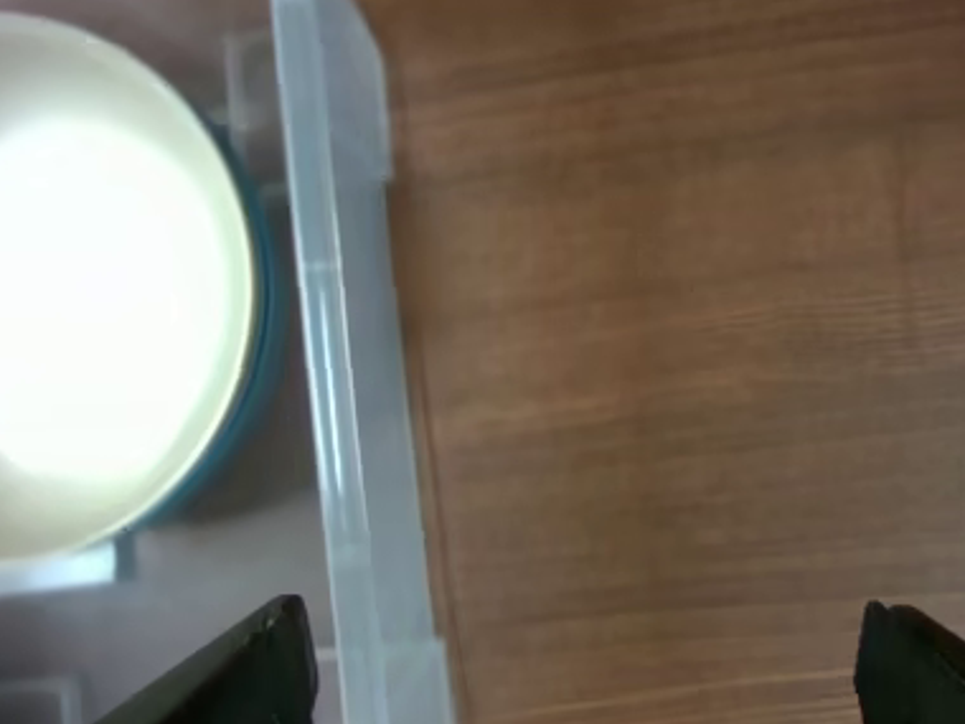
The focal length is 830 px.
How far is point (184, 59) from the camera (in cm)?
37.6
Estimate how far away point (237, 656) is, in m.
0.075
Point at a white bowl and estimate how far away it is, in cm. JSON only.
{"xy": [31, 278], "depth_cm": 35.7}
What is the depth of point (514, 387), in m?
0.359
